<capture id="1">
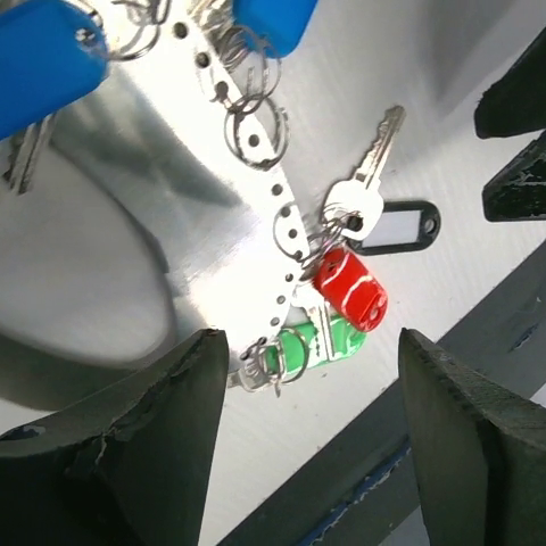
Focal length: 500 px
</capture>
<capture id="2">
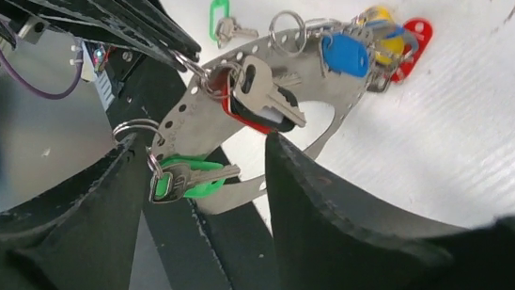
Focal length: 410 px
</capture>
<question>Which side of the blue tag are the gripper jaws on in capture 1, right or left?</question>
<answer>right</answer>
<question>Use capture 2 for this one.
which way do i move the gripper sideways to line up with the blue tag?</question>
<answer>right</answer>
